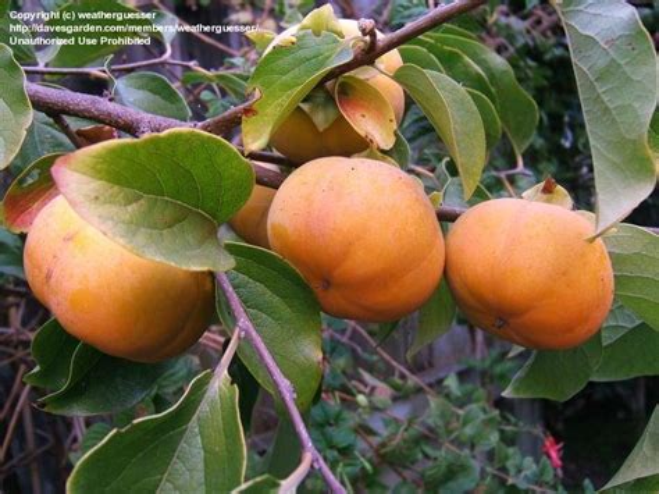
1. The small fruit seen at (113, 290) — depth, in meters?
~0.441m
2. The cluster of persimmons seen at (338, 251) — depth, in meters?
~0.461m
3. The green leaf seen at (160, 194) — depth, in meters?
~0.431m
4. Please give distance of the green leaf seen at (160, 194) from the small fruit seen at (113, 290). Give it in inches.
~1.6in
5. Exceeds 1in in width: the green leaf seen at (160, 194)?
Yes
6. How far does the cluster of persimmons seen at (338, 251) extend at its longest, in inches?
~9.1in
